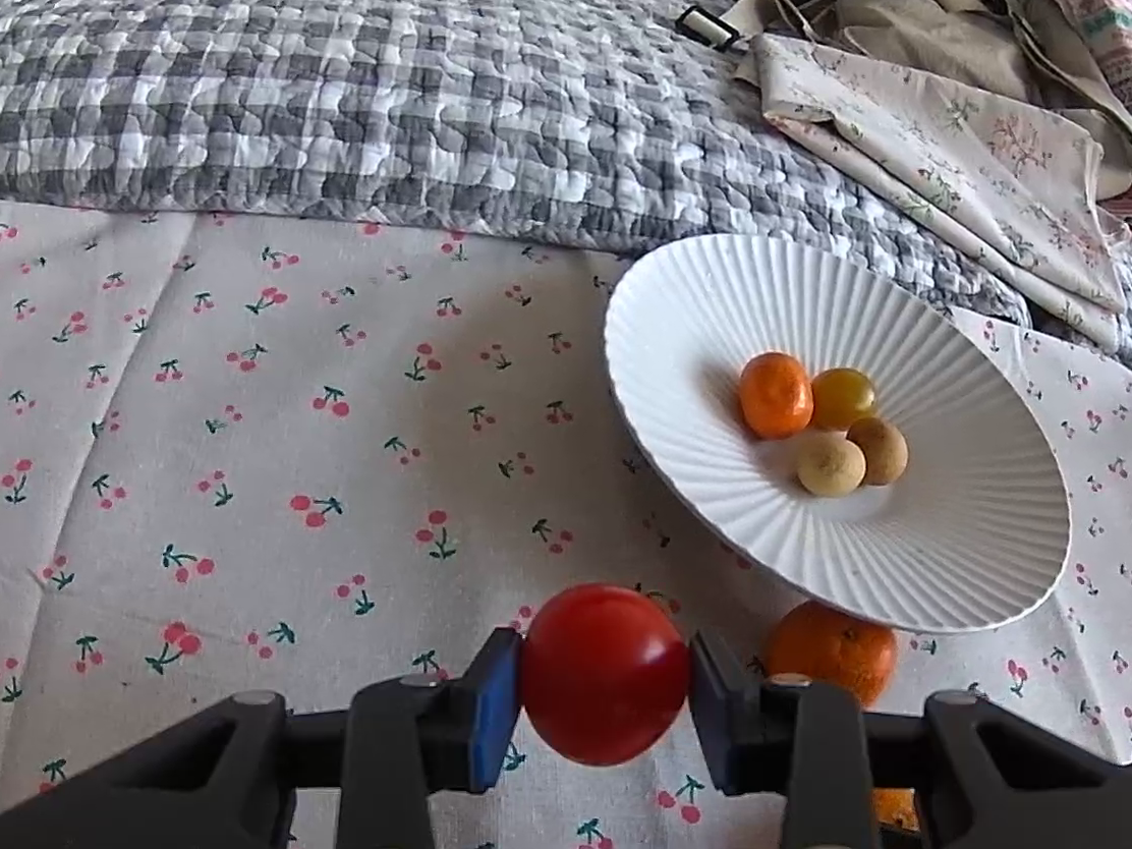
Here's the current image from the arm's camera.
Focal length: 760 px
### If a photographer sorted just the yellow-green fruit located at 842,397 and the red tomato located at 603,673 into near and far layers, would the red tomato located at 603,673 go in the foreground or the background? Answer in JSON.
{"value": "the foreground"}

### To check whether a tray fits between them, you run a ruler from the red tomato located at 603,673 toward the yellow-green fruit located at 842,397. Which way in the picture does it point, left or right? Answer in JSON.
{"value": "right"}

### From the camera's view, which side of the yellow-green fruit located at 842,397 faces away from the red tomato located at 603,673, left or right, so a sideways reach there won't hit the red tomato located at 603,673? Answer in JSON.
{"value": "right"}

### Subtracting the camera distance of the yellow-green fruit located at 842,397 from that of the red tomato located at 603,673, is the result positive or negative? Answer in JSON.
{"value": "negative"}

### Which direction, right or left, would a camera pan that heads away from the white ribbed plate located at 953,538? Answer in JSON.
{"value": "left"}

